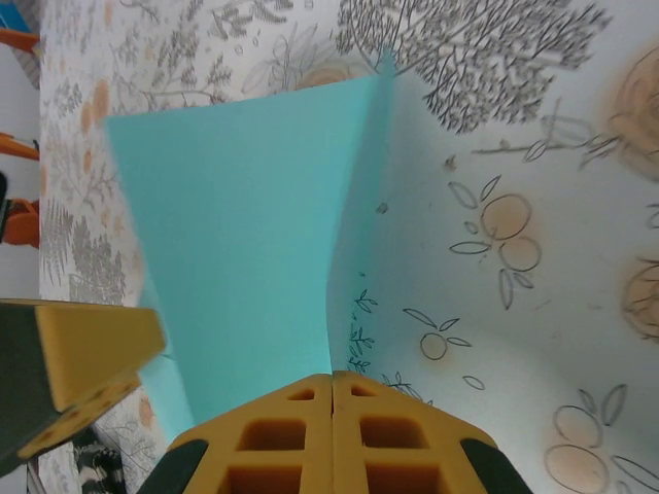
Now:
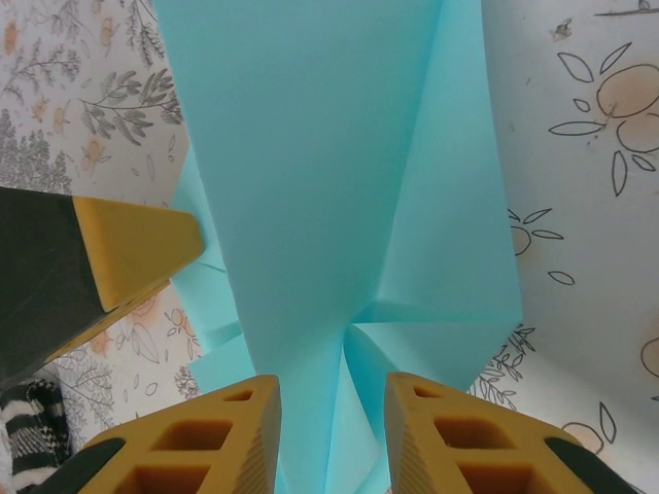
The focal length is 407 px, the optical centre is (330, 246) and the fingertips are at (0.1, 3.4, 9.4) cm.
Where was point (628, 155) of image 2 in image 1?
[511, 273]
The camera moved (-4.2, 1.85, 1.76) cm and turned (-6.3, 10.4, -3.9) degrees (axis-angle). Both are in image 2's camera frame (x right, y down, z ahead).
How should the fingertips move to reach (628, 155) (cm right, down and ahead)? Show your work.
In image 1: (511, 273)
Lens distortion: small
Corrected for the turn = (511, 273) rotated by (6.3, -10.4, 3.9) degrees = (427, 237)
Disparity in x = 427 - 628 = -201 px
Pixels from centre = 427 - 330 = 97 px
Depth = (focal length · move right - pixels from centre · move ahead) / disparity = (407 · (-4.2) - 97 · 1.76) / (-201) = (-1709.4 - 170.72) / (-201) = -1880.12 / (-201) = 9.4 cm
Right of the camera = (x - centre x) · depth / focal length = (628 - 330) · 9.4 / 407 = 6.9 cm
Down from the camera = (y - centre y) · depth / focal length = (155 - 246) · 9.4 / 407 = -2.1 cm
Offset = (right, down, depth) - fingertips = (6.9, -2.1, 9.4) - (0.1, 3.4, 9.4) = (6.8, -5.5, 0.0) cm
Between the fingers? no
